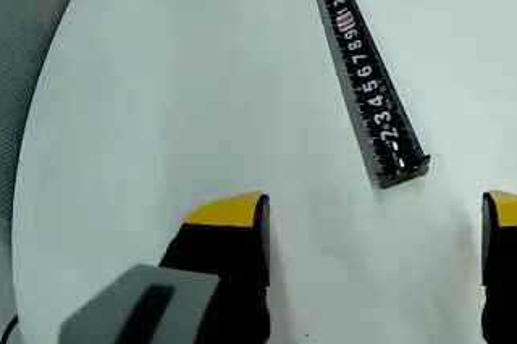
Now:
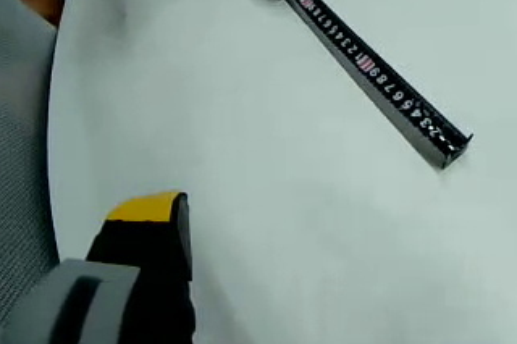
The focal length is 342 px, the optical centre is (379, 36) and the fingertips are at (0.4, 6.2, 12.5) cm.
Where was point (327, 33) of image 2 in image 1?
out of view
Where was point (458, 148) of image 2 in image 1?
[411, 167]
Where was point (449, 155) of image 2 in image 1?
[395, 174]
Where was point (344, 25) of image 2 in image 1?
out of view
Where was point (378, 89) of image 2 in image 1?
[345, 57]
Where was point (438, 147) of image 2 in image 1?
[381, 159]
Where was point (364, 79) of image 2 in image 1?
[335, 41]
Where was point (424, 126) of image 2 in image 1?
[378, 122]
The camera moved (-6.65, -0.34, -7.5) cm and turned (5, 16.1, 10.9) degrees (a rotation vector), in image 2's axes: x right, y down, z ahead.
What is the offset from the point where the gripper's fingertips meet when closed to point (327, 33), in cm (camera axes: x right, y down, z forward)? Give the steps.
In image 1: out of view, so can't triangulate
Depth ≈ 29.8 cm
Right of the camera = (x - centre x) · depth / focal length = (327 - 379) · 29.8 / 342 = -4.5 cm
Down from the camera = (y - centre y) · depth / focal length = (33 - 36) · 29.8 / 342 = -0.3 cm
From the fingertips = (right, down, depth) - fingertips = (-4.5, -0.3, 29.8) - (0.4, 6.2, 12.5) = (-4.9, -6.5, 17.3) cm
Between the fingers? no
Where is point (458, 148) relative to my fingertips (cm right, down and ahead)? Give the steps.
In image 1: (411, 167)
Lens distortion: small
Corrected for the turn = (411, 167) rotated by (-5, -16.1, -10.9) degrees = (342, 203)
Disparity in x = 342 - 458 = -116 px
Pixels from centre = 342 - 379 = -37 px
Depth = (focal length · move right - pixels from centre · move ahead) / disparity = (342 · (-6.65) - (-37) · (-7.5)) / (-116) = (-2274.3 - 277.5) / (-116) = -2551.8 / (-116) = 22.0 cm
Right of the camera ≈ 5.4 cm
Down from the camera ≈ 7.6 cm
From the fingertips = (right, down, depth) - fingertips = (5.4, 7.6, 22.0) - (0.4, 6.2, 12.5) = (5.0, 1.4, 9.5) cm
Between the fingers? no
